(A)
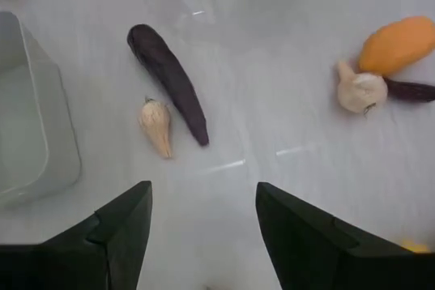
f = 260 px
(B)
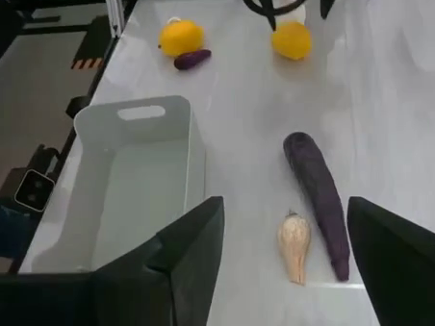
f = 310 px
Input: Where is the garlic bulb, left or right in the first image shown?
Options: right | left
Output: right
